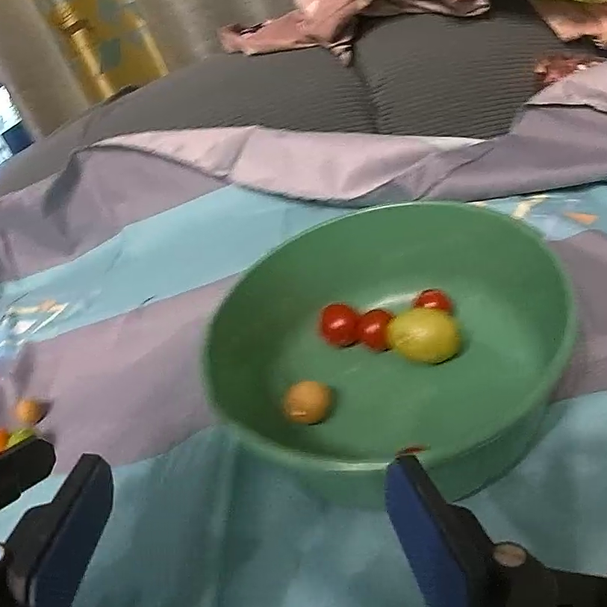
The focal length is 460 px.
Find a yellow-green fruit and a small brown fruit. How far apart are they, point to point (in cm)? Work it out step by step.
Yellow-green fruit: pixel (425, 336), depth ≈ 26.7 cm
Small brown fruit: pixel (308, 402), depth ≈ 27.6 cm
Difference across the image ≈ 8.2 cm
Depth difference = 27.6 − 26.7 = 0.9 cm
Straight-line distance = √(difference across the image² + depth difference²) = √(8.2² + 0.9²) = 8.2 cm
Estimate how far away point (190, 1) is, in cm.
79.9
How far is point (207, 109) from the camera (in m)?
0.554
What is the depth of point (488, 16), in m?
0.411
